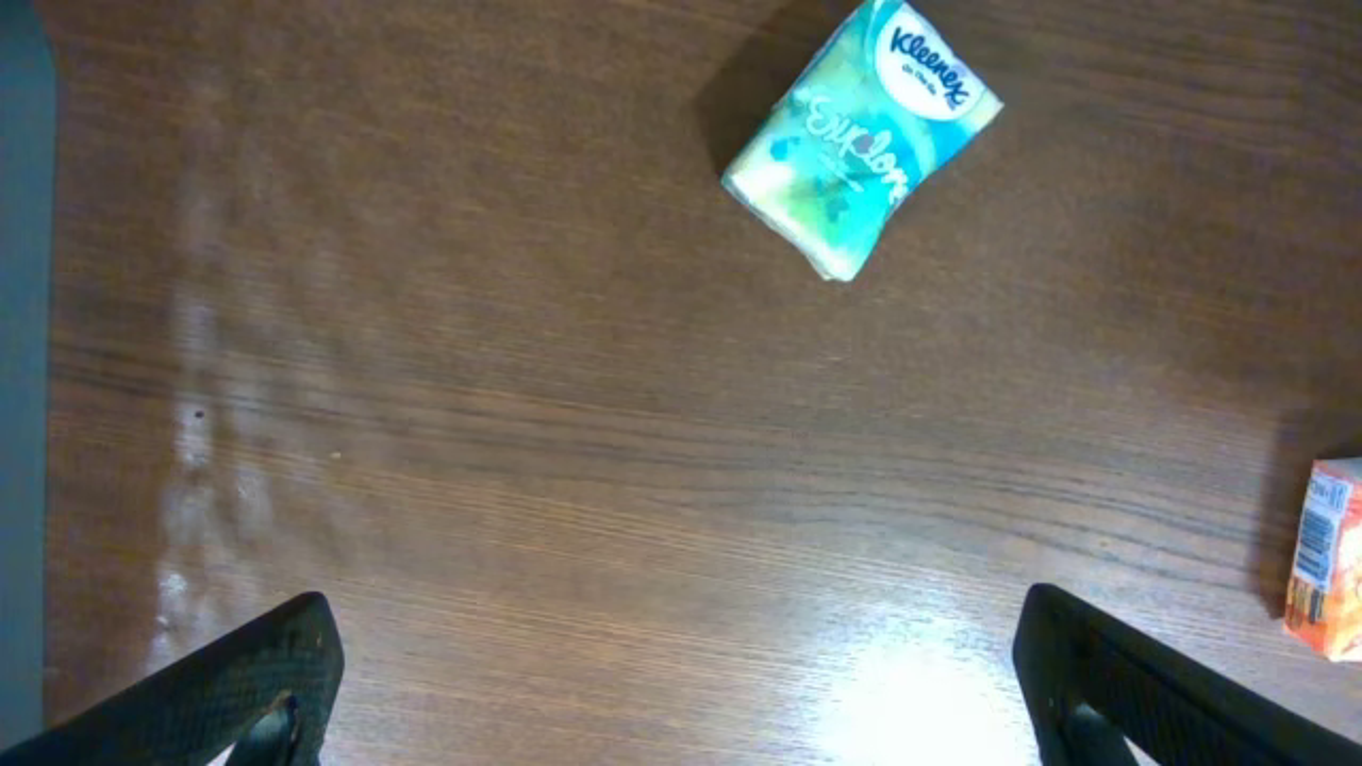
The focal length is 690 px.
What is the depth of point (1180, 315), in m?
0.26
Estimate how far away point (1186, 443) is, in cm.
26.9
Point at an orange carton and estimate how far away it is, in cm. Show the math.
Pixel: (1326, 573)
Endpoints: (1323, 460), (1323, 654)
Apparent span = 654 - 460 = 194 px
Real span ~ 7.6 cm
Distance from the camera = focal length * real span / apparent span = 690 * 7.6 / 194 = 27.0 cm
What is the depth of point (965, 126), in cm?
21.0
